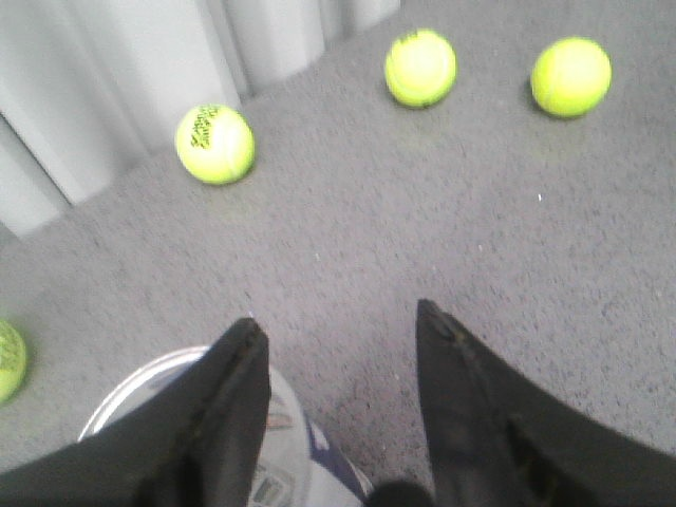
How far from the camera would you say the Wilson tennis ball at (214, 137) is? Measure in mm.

around 456 millimeters

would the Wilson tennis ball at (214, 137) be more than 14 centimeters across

no

